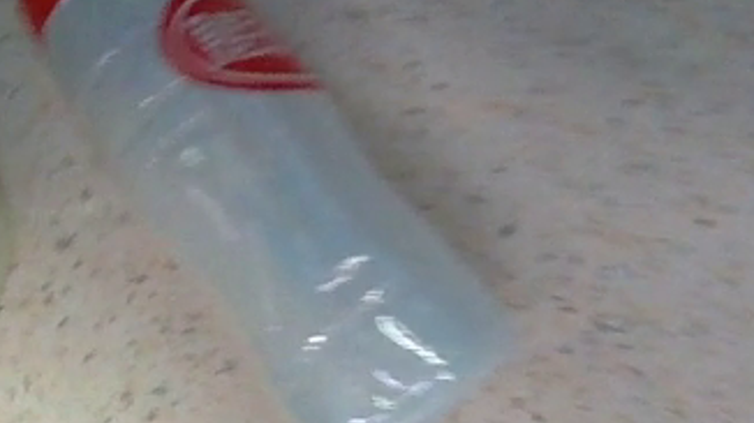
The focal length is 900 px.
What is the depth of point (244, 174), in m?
0.203
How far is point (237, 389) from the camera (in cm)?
25.1
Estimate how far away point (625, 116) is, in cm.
24.7
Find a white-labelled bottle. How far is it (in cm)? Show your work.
Position in the image: (375, 329)
Edges: (111, 167), (271, 38)
Size in the image = √((271 − 111)² + (167 − 38)²) = 206 px
True size ≈ 4.8 cm
Distance = focal length × true size ÷ size in the image = 900 × 4.8 ÷ 206 = 21.0 cm
